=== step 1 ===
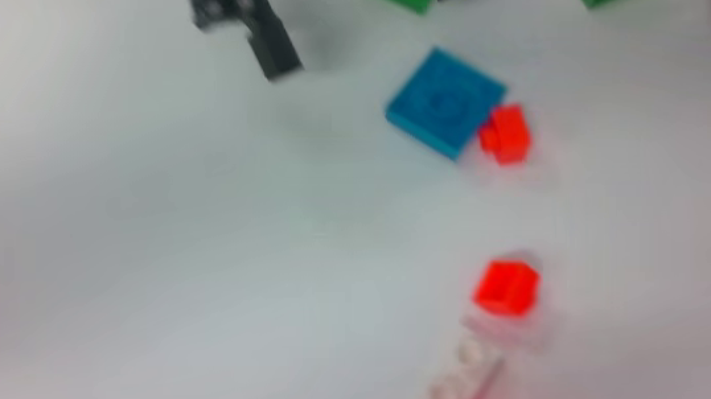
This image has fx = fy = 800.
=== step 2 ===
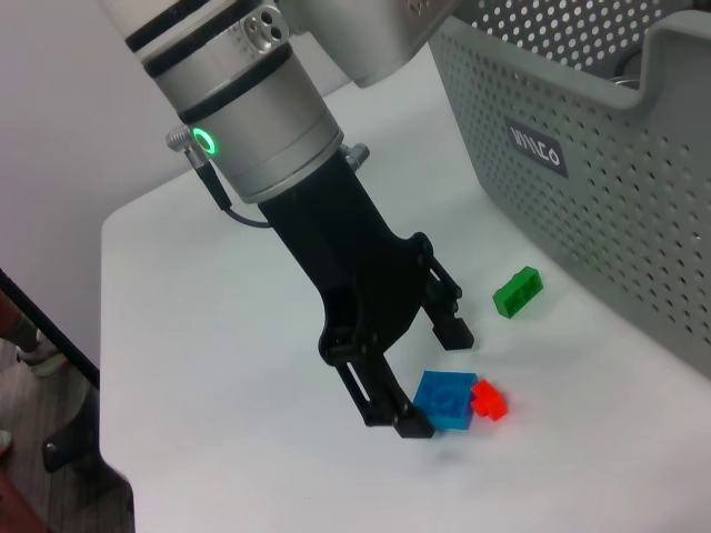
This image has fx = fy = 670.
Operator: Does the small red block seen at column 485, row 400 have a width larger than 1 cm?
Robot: Yes
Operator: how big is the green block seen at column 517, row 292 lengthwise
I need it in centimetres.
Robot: Approx. 3.4 cm
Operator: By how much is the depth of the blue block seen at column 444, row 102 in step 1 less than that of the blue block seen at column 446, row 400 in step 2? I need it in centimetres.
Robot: 8.3 cm
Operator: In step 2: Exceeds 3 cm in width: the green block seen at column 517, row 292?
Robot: No
